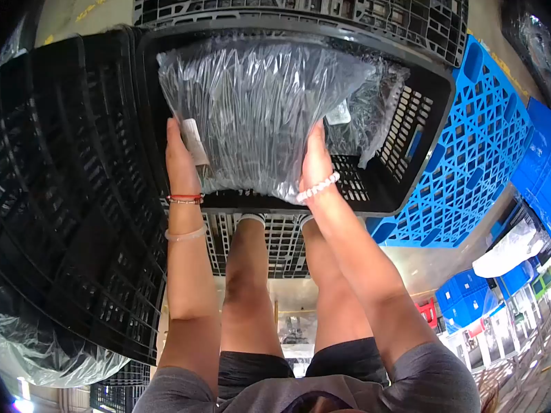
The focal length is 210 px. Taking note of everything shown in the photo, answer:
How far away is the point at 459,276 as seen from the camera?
5.895 ft

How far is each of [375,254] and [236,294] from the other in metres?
0.293

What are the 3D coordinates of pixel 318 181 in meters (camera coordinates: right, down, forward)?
(0.054, -0.032, 0.264)

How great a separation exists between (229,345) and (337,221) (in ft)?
1.132

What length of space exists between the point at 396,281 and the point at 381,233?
0.850 meters

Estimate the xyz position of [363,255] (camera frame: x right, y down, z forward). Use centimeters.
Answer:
(12.6, 7.0, 28.0)

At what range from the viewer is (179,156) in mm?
258

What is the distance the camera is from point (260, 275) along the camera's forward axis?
1.583 ft

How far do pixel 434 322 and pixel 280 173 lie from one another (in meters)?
3.581

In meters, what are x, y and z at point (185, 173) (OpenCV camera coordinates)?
(-0.120, -0.045, 0.265)

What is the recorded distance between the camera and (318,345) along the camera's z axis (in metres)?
0.406

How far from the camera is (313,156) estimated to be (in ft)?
0.866

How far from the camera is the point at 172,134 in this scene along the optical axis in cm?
25.4

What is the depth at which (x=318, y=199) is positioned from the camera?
0.908ft

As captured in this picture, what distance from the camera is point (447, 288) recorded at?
6.426ft

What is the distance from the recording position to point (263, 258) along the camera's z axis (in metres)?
0.544
